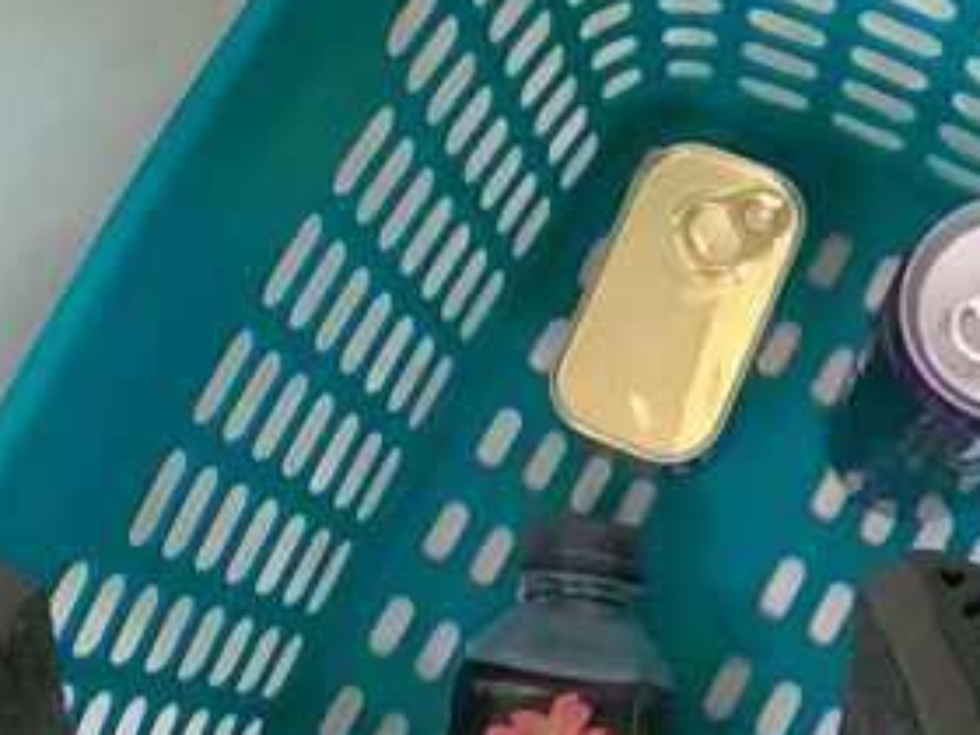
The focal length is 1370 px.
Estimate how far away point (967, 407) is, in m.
0.31
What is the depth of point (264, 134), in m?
0.30
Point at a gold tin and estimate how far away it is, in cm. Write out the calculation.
Position in the image: (677, 306)
Opposite edges: (617, 448), (738, 157)
Apparent size = sqrt((738 - 617)^2 + (448 - 157)^2) = 315 px
Actual size ≈ 10.1 cm
Depth = focal length * actual size / apparent size = 1370 * 10.1 / 315 = 43.9 cm
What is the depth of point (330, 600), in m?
0.45
